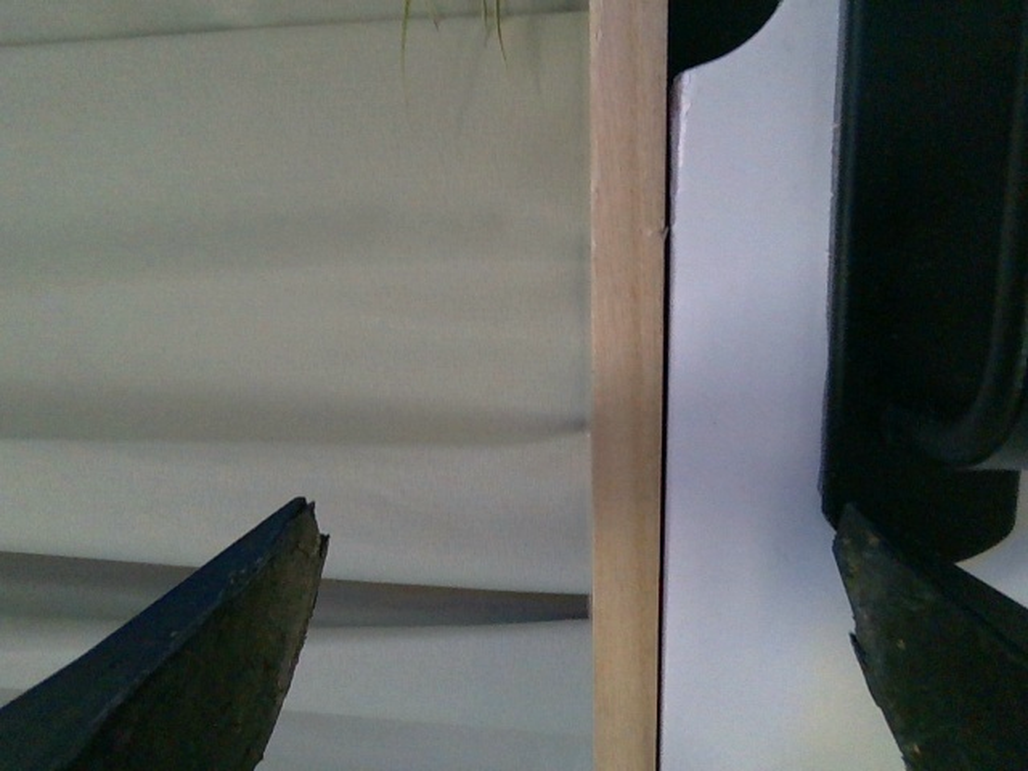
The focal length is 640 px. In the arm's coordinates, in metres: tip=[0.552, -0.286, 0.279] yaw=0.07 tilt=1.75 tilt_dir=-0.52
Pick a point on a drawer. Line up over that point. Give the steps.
Drawer: at (747, 418)
Going straight down, the gripper lands at: (648, 513)
Error right in the image: about 0.001 m
Error up in the image: about -0.015 m (measured parallel to the ground, though from here the point appears above the landing spot)
Image right, in the arm's axes = (cos(yaw), sin(yaw)) = (cos(0.07), sin(0.07)) = (0.998, 0.070)
Image up, in the arm's axes = (-sin(yaw), cos(yaw)) = (-0.070, 0.998)
Move = error right * image right + error up * image up = 0.001 * (0.998, 0.070) + (-0.015) * (-0.070, 0.998) = (0.002, -0.015) m
Target = tip + move = (0.552, -0.286) + (0.002, -0.015) = (0.554, -0.301) m
Length of the move = sqrt(0.002^2 + (-0.015)^2) = 0.015 m
Lined up to begin with (within 0.02 m)? 0.015 < 0.02, so yes
